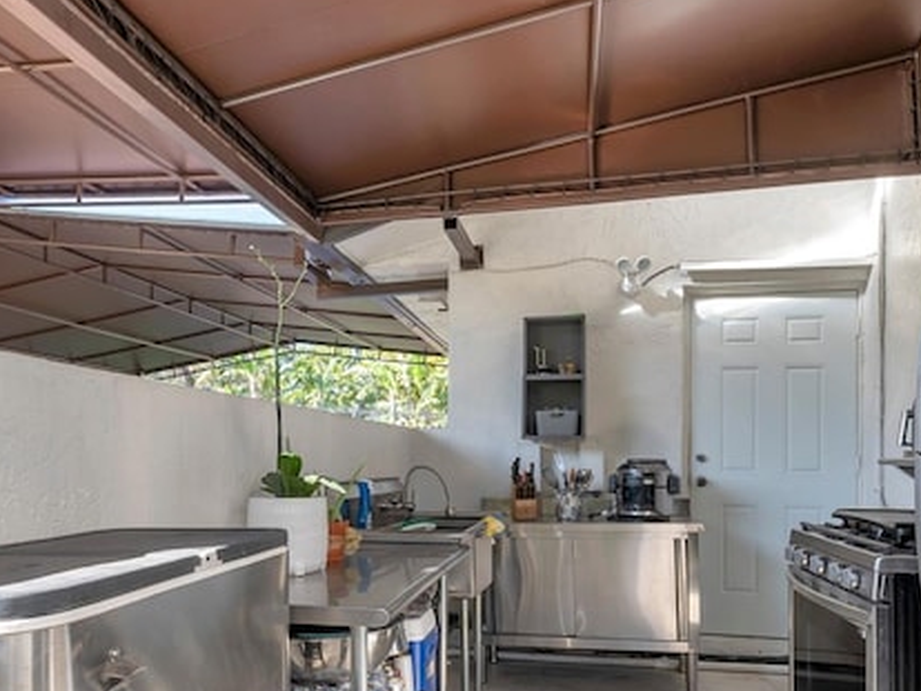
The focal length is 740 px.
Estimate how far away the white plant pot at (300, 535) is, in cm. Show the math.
Edges: (246, 523), (329, 523)
Actual span ≈ 24.0 cm
Span in the image = 329 − 246 = 83 px
Depth = focal length × actual span / span in the image = 740 × 24.0 / 83 = 214.0 cm
